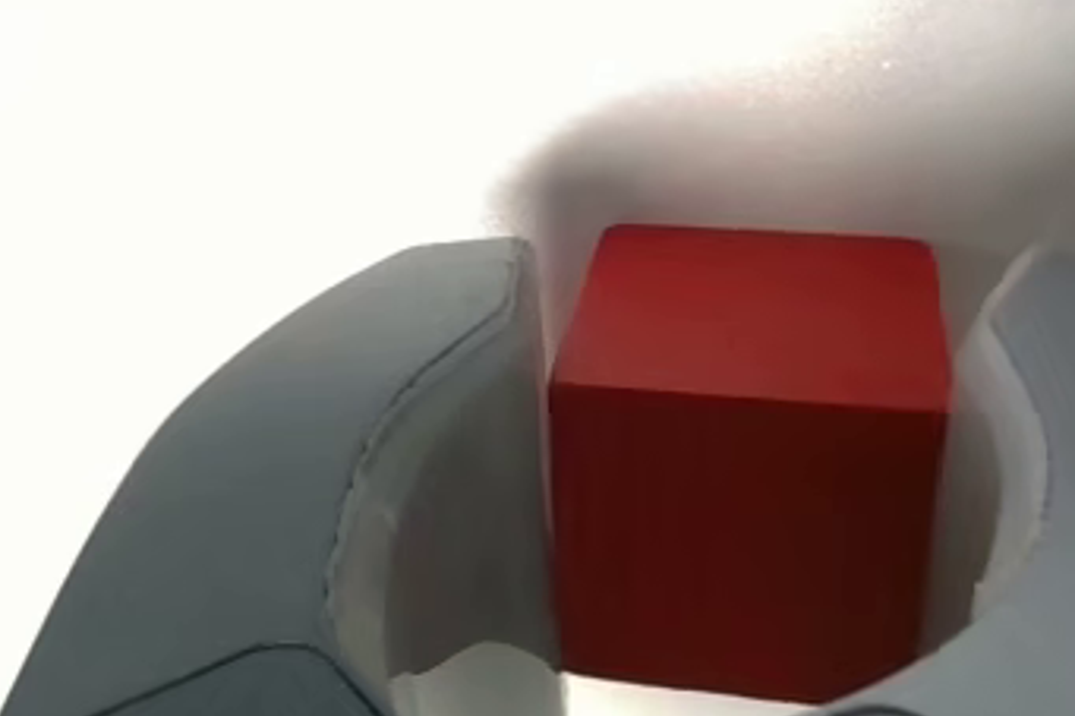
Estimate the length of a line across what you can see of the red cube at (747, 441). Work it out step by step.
Actual size ≈ 5.2 cm
Endpoints: (734, 692), (758, 232)
Size in the image = √((758 - 734)² + (692 - 232)²) = 461 px
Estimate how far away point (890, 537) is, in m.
0.114
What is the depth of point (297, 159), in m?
0.156
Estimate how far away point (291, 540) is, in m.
0.082
